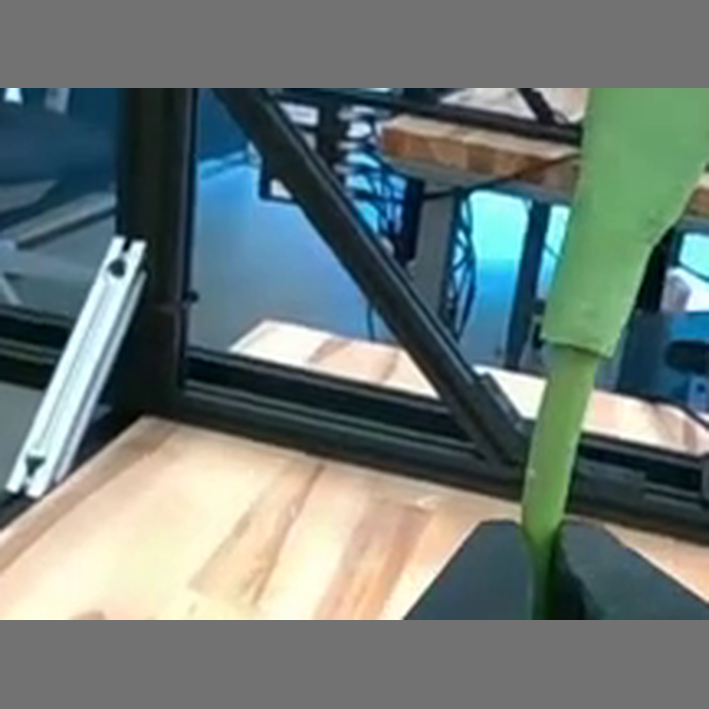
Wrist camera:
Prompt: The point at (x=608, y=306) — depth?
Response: 0.096 m

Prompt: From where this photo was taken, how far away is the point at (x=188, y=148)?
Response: 0.593 m

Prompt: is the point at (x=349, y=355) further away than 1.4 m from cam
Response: no

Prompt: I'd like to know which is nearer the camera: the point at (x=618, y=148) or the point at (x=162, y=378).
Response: the point at (x=618, y=148)

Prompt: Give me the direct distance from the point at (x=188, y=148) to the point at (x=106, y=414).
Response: 0.165 m

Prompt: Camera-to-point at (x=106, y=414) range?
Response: 0.644 m

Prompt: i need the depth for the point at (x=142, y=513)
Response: 0.555 m

